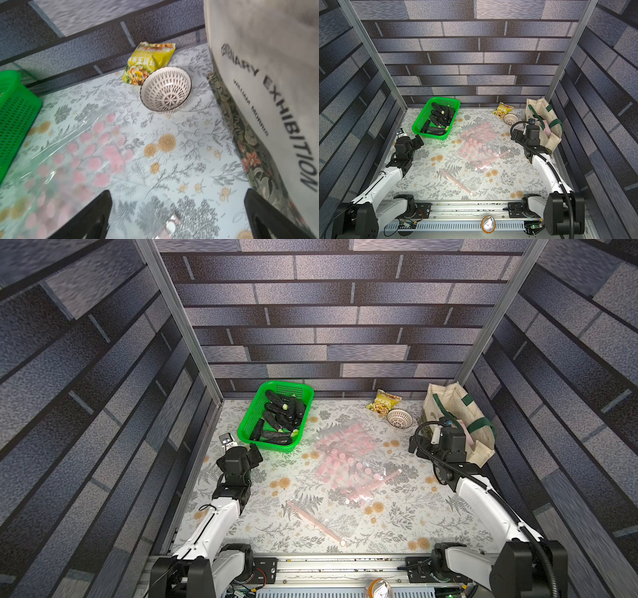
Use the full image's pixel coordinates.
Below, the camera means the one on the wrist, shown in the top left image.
- How much reach is still needed along the approach axis to get level with the patterned bowl at x=165, y=91? Answer in mm.
= 273
- Is the cream tote bag at x=294, y=83 sitting left or right of the fingertips?
= right
- How long is a straight line from the fingertips to the yellow snack packet at x=147, y=60? Answer in mm.
= 332
- To get my fingers lined up with the patterned bowl at x=165, y=91, which way and how far do I move sideways? Answer in mm. Count right as positive.
= -30
- Distance the end effector must still advance to come level with the cream tote bag at x=294, y=83? Answer in mm.
= 32
